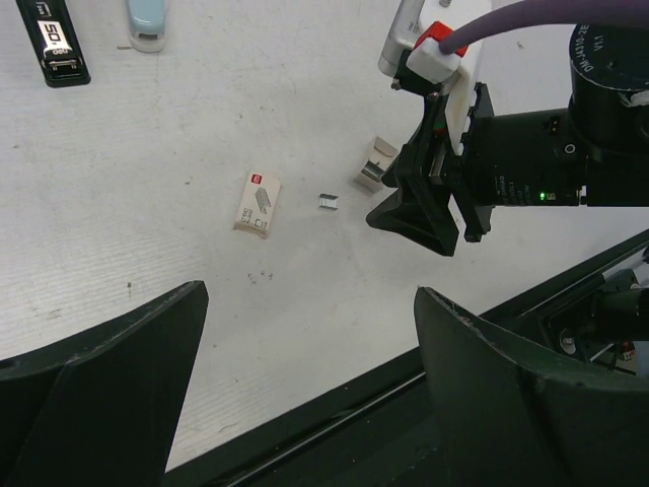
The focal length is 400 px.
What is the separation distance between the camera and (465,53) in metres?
0.18

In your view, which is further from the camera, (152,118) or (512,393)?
(152,118)

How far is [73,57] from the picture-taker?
30.7 cm

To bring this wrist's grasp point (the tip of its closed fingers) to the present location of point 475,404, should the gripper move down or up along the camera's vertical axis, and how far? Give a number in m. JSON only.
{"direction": "down", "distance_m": 0.018}

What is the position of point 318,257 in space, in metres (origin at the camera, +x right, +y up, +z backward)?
(-0.003, -0.009, -0.378)

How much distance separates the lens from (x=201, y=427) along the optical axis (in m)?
0.31

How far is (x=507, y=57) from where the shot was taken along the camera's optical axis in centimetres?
55.1

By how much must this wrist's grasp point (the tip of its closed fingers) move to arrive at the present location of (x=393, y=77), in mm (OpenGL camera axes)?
(41, 102, -48)

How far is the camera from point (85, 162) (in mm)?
315

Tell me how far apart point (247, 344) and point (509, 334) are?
0.889ft

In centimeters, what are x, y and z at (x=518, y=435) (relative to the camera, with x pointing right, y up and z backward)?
(3.4, -3.3, -6.9)

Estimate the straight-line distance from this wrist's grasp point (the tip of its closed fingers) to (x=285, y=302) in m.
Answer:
0.21

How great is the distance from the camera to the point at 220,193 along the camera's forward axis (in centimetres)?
35.3

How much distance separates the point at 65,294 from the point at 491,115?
325 millimetres

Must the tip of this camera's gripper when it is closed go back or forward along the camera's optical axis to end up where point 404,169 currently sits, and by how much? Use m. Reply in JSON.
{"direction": "forward", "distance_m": 0.077}

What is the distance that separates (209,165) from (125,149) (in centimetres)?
6.9

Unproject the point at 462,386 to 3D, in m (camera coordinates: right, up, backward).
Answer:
(0.035, -0.034, -0.098)

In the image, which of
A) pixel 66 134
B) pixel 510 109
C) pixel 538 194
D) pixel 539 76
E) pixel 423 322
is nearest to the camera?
pixel 423 322

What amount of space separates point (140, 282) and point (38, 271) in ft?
0.23

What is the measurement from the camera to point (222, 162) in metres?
0.36

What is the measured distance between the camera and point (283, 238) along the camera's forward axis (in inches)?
14.48

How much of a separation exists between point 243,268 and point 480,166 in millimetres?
208

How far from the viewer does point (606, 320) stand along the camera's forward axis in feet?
1.57

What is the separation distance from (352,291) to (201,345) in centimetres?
14.6

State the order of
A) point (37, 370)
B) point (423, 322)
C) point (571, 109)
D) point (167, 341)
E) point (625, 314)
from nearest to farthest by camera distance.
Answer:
point (37, 370) < point (167, 341) < point (423, 322) < point (571, 109) < point (625, 314)

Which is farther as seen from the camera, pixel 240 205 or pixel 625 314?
pixel 625 314
